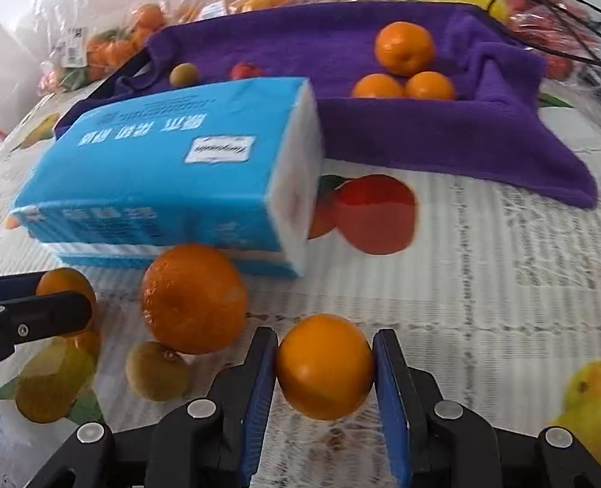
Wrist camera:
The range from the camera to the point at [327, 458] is 0.115 meters.
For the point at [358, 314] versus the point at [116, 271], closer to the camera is the point at [358, 314].
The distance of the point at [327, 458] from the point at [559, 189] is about 0.170 meters.
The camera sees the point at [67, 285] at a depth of 0.155 meters.
